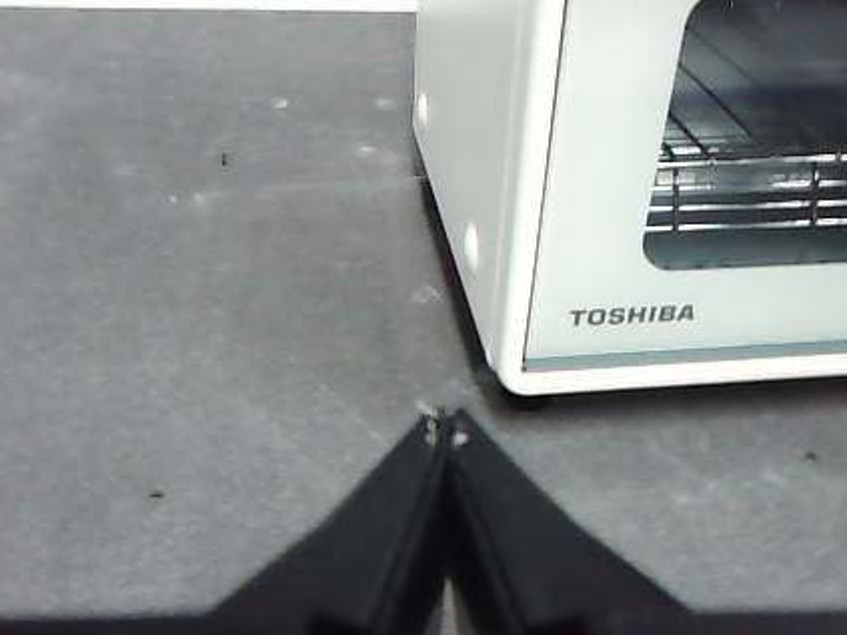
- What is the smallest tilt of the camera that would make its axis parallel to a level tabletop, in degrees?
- 35°.
